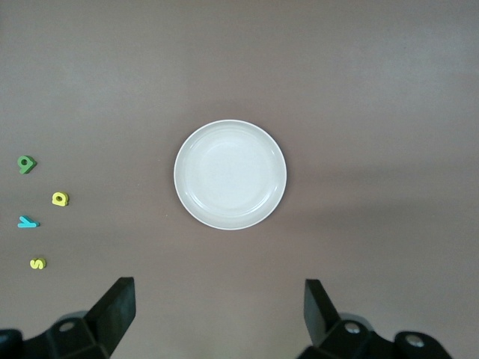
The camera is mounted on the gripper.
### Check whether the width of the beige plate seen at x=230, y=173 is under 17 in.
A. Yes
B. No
A. Yes

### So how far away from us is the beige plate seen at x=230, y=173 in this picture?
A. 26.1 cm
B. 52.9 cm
B. 52.9 cm

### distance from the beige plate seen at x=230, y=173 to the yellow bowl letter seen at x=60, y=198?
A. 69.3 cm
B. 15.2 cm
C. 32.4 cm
C. 32.4 cm

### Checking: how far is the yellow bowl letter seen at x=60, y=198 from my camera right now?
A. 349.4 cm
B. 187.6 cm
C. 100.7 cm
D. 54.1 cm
D. 54.1 cm

